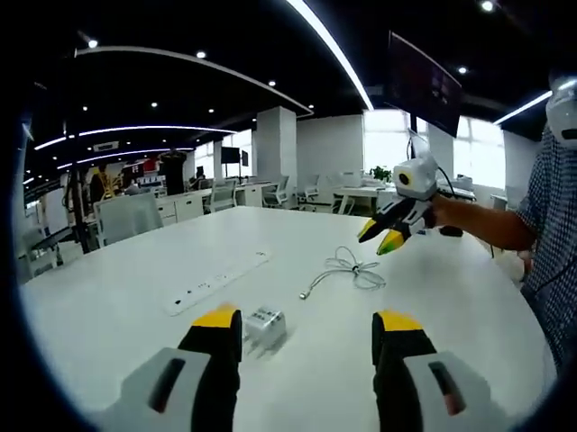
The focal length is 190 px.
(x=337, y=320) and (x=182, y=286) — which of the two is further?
(x=182, y=286)

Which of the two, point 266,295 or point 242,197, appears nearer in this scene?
point 266,295

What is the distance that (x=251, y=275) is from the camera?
1.148 ft

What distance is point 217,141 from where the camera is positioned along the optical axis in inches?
205.02

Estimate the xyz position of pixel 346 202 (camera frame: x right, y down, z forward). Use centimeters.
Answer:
(54.4, -23.1, 226.4)

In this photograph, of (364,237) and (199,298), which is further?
(364,237)

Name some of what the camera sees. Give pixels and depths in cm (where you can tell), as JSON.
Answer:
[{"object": "checked sleeve", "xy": [534, 203]}, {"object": "long flat white power strip", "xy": [216, 282], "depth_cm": 32.2}]

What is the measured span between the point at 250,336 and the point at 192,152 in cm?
687.9

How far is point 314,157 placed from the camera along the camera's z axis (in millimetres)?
4947

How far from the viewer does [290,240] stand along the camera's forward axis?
0.53 m

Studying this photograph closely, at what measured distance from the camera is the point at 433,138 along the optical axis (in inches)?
133.41

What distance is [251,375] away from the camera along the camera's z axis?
144 millimetres

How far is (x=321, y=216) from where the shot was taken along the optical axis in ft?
2.62

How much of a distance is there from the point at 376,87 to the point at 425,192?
12.985 feet

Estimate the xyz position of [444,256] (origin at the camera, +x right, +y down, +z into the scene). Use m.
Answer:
(0.351, 0.089, 0.368)

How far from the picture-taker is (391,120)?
379.4 centimetres

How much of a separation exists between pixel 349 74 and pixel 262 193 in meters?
2.57

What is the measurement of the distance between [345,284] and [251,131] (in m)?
5.93
